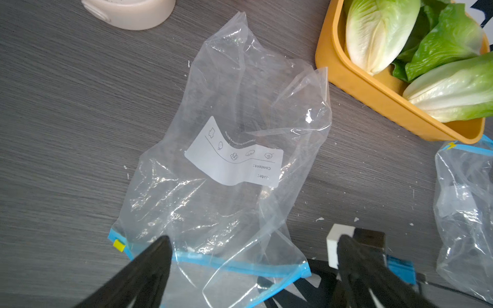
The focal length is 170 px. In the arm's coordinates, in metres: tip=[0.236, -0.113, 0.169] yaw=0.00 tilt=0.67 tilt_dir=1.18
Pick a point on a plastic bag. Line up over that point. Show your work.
Plastic bag: pixel (213, 225)
Going straight down, the gripper lands at: (219, 202)
Gap right in the picture ≈ -0.008 m
Gap up in the picture ≈ -0.029 m
Picture right, in the arm's axes = (cos(yaw), sin(yaw)) = (cos(0.00), sin(0.00)) = (1.000, 0.000)
Picture up, in the arm's axes = (-sin(yaw), cos(yaw)) = (0.000, 1.000)
Move = gap right × picture right + gap up × picture up = -0.008 × (1.000, 0.000) + (-0.029) × (0.000, 1.000) = (-0.008, -0.029) m
New position = tip + move = (0.236, -0.113) + (-0.008, -0.029) = (0.228, -0.142) m
Length of the move = √((-0.008)² + (-0.029)²) = 0.030 m
Already lined up (within 0.02 m)? 0.030 ≥ 0.02, so no
